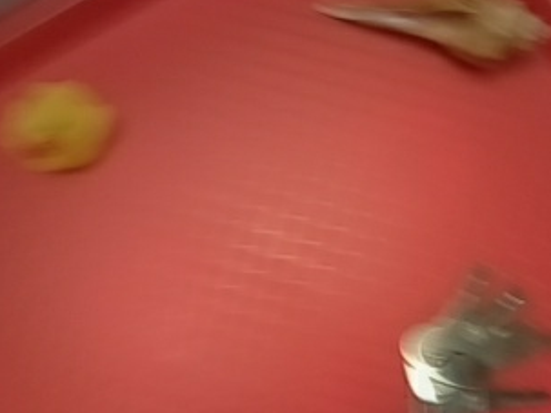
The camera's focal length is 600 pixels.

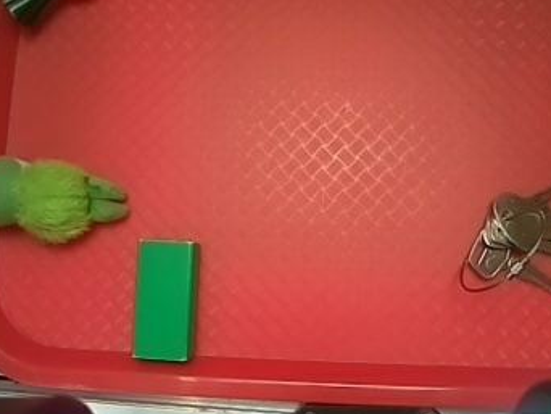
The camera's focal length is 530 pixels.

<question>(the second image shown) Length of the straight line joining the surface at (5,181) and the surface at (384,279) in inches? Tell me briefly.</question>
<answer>About 8.3 inches, straight-line.</answer>
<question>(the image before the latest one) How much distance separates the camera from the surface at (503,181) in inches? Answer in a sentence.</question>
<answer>I'd say 9.4 inches.</answer>
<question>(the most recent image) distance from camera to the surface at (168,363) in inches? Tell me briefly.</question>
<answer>Around 10.8 inches.</answer>
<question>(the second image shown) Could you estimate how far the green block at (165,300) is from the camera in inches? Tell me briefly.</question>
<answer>Roughly 10.8 inches from the viewpoint.</answer>
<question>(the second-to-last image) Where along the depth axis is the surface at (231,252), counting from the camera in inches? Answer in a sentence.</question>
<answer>It's 9.4 inches away.</answer>
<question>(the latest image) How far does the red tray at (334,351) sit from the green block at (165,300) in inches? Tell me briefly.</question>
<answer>Somewhere around 3.7 inches.</answer>
